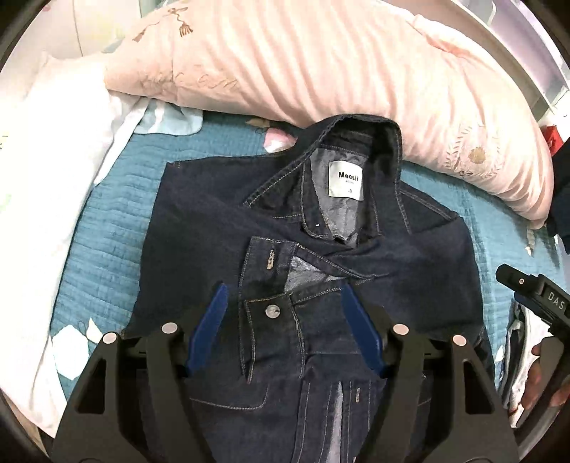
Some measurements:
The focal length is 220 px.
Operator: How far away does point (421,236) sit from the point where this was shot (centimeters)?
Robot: 27.2 centimeters
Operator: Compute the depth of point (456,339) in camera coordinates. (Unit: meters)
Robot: 0.061 meters
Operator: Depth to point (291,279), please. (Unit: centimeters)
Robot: 22.4 centimeters
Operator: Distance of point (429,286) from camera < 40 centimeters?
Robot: yes
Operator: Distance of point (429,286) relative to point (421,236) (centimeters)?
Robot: 7.7 centimeters
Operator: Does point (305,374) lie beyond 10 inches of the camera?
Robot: no
